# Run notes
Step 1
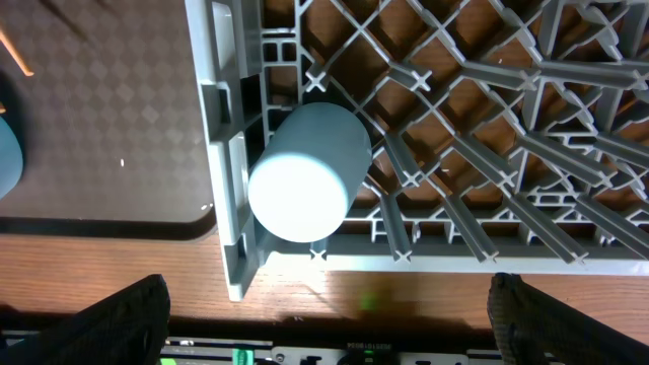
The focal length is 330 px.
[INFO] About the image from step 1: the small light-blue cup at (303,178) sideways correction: left by 1.0 cm
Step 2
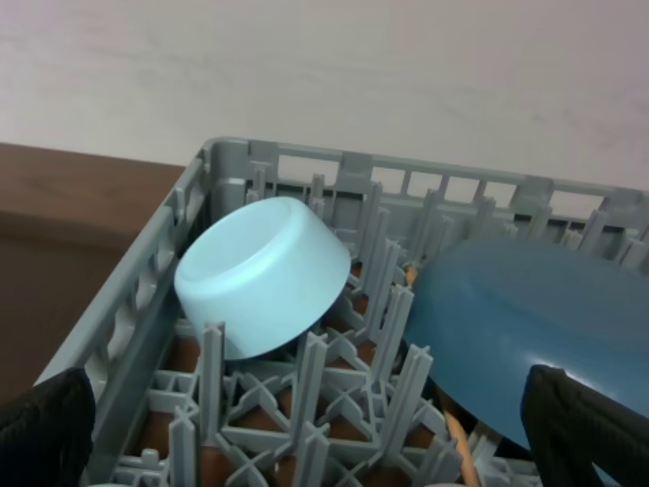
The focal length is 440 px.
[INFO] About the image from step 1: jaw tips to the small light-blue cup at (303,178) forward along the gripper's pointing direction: 8.6 cm
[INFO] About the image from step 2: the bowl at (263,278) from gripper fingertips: 14.8 cm
